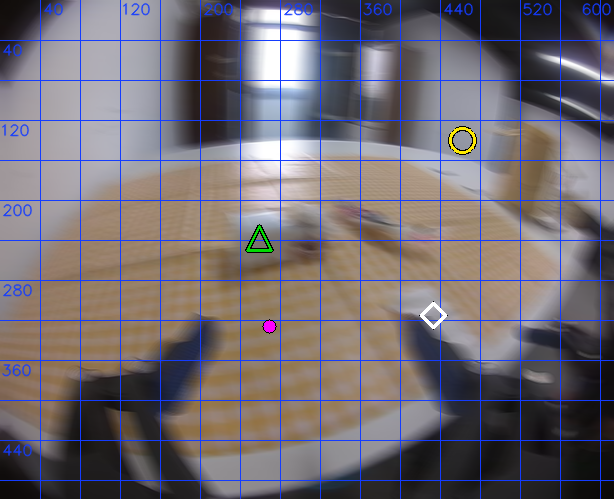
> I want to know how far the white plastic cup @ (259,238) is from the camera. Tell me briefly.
About 11 inches.
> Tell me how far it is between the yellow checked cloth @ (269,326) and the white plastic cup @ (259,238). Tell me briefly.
Straight line: 4 inches.
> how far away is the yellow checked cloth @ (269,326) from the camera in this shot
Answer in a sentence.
The depth is 9 inches.
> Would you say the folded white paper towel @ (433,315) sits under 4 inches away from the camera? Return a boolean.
false
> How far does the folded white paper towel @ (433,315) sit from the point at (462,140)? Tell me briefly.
119 inches or so.
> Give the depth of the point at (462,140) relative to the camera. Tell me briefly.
Roughly 88 inches from the viewpoint.
